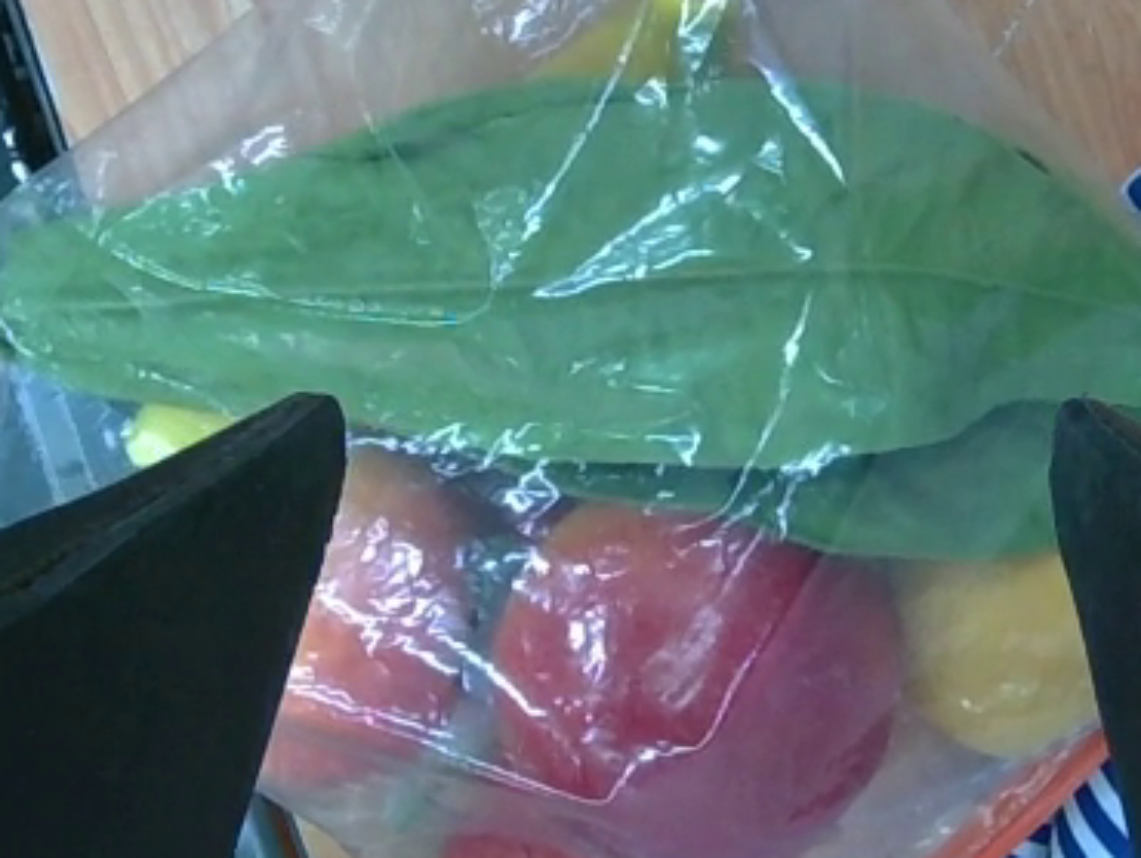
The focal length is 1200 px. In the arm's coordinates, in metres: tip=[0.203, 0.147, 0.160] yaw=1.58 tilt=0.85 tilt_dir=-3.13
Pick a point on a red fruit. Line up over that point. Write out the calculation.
Red fruit: at (701, 674)
Where the gripper would land: (703, 388)
Gap right in the image ≈ 0.000 m
Gap up in the image ≈ -0.048 m
Image right, in the arm's axes = (cos(yaw), sin(yaw)) = (cos(1.58), sin(1.58)) = (-0.009, 1.000)
Image up, in the arm's axes = (-sin(yaw), cos(yaw)) = (-1.000, -0.009)
Move = gap right × image right + gap up × image up = 0.000 × (-0.009, 1.000) + (-0.048) × (-1.000, -0.009) = (0.048, 0.000) m
Goal = tip + move = (0.203, 0.147) + (0.048, 0.000) = (0.251, 0.147) m
Length of the move = √(0.048² + 0.000²) = 0.048 m
Lined up before moving (within 0.02 m)? 0.048 ≥ 0.02, so no
